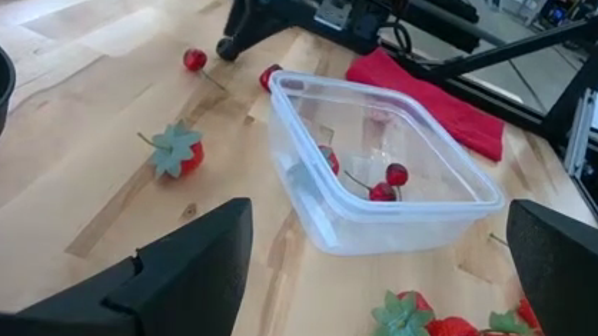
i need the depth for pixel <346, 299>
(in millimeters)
Roughly 318 mm.
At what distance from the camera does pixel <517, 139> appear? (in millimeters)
Approximately 706 mm.
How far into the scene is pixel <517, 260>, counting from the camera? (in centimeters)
10.1 cm or so.
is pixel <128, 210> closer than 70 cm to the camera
yep
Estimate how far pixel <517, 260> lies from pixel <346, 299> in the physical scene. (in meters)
It comes to 0.228 m.
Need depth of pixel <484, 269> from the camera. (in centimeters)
39.8 cm from the camera.
